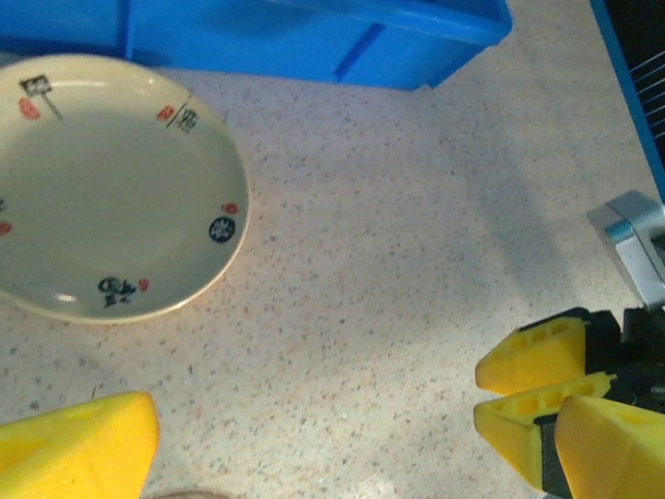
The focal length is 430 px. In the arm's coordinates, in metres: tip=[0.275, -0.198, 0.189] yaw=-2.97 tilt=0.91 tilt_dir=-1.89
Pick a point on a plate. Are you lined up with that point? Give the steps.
Plate: pixel (125, 191)
Going straight down, the gripper lands at: (194, 401)
Offset right in the image ≈ -0.052 m
Offset up in the image ≈ 0.117 m
Image right, in the arm's axes = (cos(yaw), sin(yaw)) = (cos(-2.97), sin(-2.97)) = (-0.985, -0.171)
Image up, in the arm's axes = (-sin(yaw), cos(yaw)) = (0.171, -0.985)
Move = offset right × image right + offset up × image up = -0.052 × (-0.985, -0.171) + 0.117 × (0.171, -0.985) = (0.071, -0.106) m
Target = tip + move = (0.275, -0.198) + (0.071, -0.106) = (0.346, -0.304) m
Distance to move = √(0.071² + (-0.106)²) = 0.128 m
Lined up (within 0.02 m)? 0.128 ≥ 0.02, so no
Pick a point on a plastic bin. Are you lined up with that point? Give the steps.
Plastic bin: pixel (401, 44)
Going straight down, the gripper lands at: (194, 401)
Offset right in the image ≈ 0.100 m
Offset up in the image ≈ 0.239 m
Image right, in the arm's axes = (cos(yaw), sin(yaw)) = (cos(-2.97), sin(-2.97)) = (-0.985, -0.171)
Image up, in the arm's axes = (-sin(yaw), cos(yaw)) = (0.171, -0.985)
Move = offset right × image right + offset up × image up = 0.100 × (-0.985, -0.171) + 0.239 × (0.171, -0.985) = (-0.058, -0.253) m
Target = tip + move = (0.275, -0.198) + (-0.058, -0.253) = (0.217, -0.451) m
Distance to move = √((-0.058)² + (-0.253)²) = 0.260 m
Lined up (within 0.02 m)? 0.260 ≥ 0.02, so no
